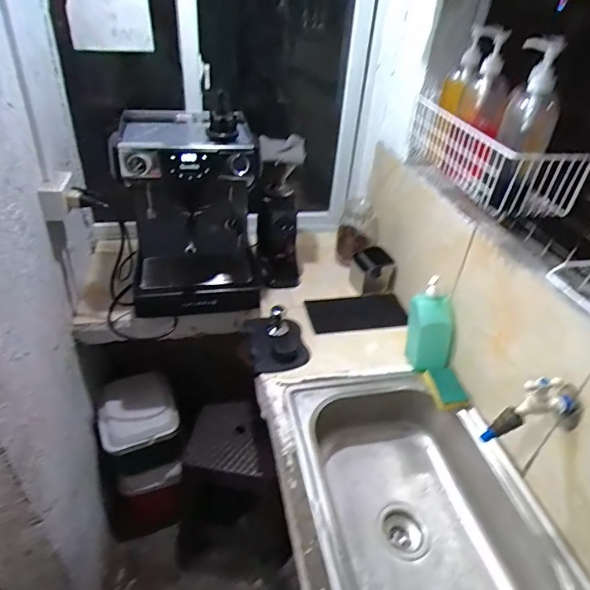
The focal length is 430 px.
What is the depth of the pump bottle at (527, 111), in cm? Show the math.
Edge pixels: (553, 35), (503, 209)
Actual size ≈ 30.8 cm
Size in the image = √((553 − 503)² + (209 − 35)²) = 181 px
Depth = focal length × actual size / size in the image = 430 × 30.8 / 181 = 73.2 cm
